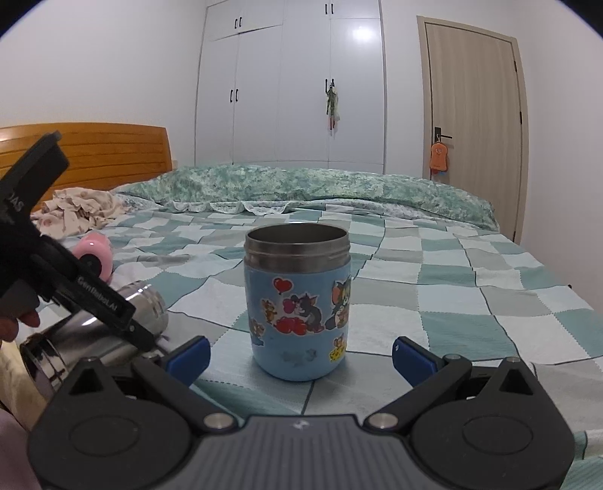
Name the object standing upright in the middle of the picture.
A blue cup with cartoon stickers
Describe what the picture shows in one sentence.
A gripper with blue-tipped jaws faces a light blue cup on a checkered bedspread, with a second black device at the left and a white wardrobe and a wooden door behind.
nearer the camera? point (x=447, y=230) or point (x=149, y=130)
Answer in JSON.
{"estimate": "point (x=447, y=230)"}
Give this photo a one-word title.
Bedroom
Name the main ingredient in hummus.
Chickpeas
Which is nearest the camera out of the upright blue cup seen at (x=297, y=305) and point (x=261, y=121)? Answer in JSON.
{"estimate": "upright blue cup seen at (x=297, y=305)"}
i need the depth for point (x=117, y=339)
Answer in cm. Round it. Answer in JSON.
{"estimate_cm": 18}
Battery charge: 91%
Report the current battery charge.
The battery charge is 91%.
